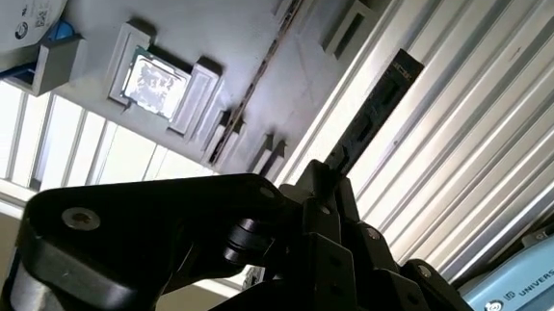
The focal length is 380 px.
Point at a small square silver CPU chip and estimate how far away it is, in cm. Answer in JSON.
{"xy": [156, 85], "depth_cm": 25.0}
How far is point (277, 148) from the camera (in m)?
0.28
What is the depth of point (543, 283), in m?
0.33
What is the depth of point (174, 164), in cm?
30.1
